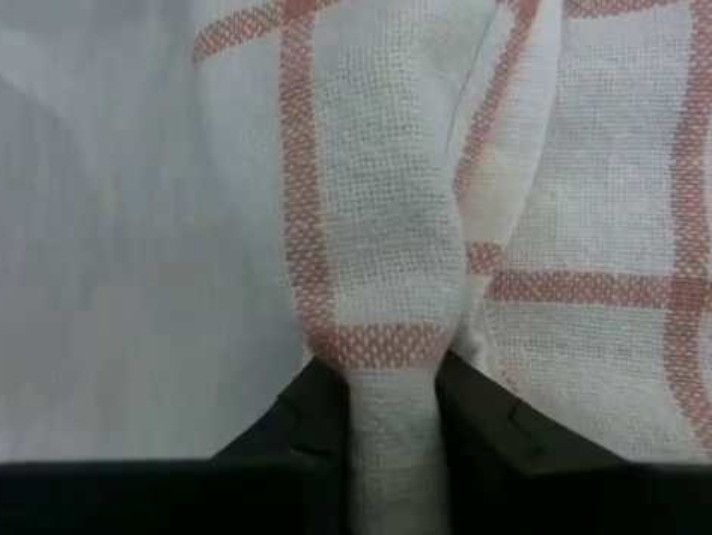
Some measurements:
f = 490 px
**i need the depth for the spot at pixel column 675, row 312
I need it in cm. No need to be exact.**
11

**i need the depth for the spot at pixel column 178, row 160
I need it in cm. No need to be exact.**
12

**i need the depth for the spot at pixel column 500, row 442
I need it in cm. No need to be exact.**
6

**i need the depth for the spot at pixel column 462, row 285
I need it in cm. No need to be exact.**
10

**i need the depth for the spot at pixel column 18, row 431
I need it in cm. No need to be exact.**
12

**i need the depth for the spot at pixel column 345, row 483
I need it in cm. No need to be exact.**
7

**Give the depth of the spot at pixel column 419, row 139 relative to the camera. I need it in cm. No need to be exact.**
10

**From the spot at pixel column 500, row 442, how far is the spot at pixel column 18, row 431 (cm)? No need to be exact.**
12

